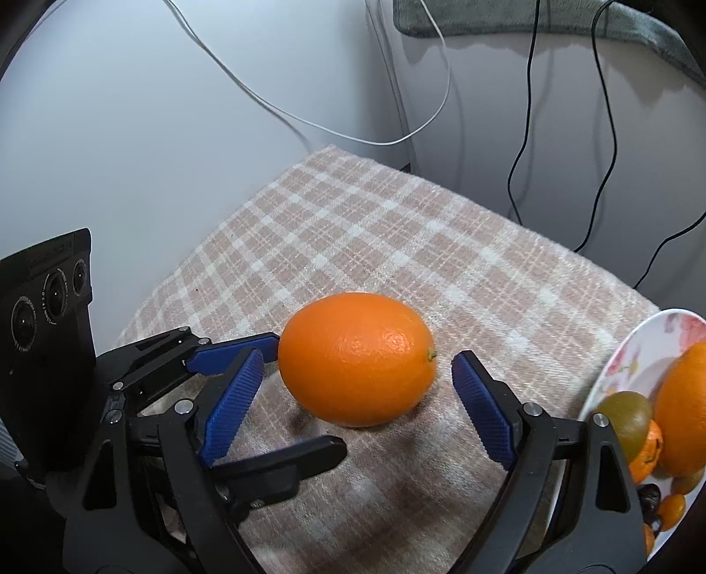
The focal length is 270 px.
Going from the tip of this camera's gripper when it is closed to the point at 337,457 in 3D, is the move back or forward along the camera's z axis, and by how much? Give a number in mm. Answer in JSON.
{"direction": "back", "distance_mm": 45}

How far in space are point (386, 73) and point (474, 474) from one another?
475 mm

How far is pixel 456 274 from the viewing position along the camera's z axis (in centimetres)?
16.5

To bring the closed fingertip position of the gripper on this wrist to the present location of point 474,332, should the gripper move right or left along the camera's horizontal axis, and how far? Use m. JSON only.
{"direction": "right", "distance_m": 0.066}

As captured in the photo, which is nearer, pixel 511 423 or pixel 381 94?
pixel 511 423

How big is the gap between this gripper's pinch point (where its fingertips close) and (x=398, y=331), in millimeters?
35

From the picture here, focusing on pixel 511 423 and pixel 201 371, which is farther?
pixel 201 371

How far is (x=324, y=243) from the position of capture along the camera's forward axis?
0.218m

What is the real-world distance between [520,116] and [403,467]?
1.208 feet

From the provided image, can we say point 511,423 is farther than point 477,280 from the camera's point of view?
No

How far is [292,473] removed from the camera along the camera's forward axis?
7.1 centimetres

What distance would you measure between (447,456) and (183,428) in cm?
11.8

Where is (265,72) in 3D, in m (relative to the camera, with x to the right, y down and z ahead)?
(-0.102, -0.237, 0.233)

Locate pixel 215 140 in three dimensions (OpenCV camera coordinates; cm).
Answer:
(-15.4, -15.4, 24.4)

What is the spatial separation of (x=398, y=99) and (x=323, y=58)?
0.504ft

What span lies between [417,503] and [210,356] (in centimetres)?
13.6

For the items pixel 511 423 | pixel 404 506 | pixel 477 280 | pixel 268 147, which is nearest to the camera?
pixel 511 423

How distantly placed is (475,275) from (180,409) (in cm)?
16.8

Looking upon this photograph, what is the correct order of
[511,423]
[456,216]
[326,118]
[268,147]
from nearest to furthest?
[511,423] < [456,216] < [268,147] < [326,118]

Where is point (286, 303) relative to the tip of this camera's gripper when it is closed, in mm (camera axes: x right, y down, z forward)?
(-51, -19, 65)

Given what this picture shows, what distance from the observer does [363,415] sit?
10.1 cm

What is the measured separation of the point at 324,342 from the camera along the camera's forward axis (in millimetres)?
105

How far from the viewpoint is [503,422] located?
0.208 feet

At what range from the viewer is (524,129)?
0.252 meters

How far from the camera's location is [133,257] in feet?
0.773

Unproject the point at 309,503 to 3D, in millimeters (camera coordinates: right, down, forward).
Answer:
(-25, 122, 109)

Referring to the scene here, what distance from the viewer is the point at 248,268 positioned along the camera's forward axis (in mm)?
230
